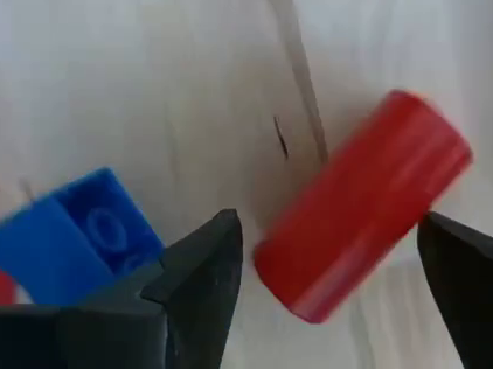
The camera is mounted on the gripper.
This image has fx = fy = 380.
- The red block seen at (362, 220) would fall on which page of a book spread, left or right, if the image is printed mirrored?
- Left.
- To set a cup at the far right of the pair in the image, next to which object should it go, the blue block seen at (76, 235) or the red block seen at (362, 220)?
- The red block.
- Which way does the blue block seen at (76, 235) travel if it's shoved outward, away from the photo's middle, left or right?
- Left.
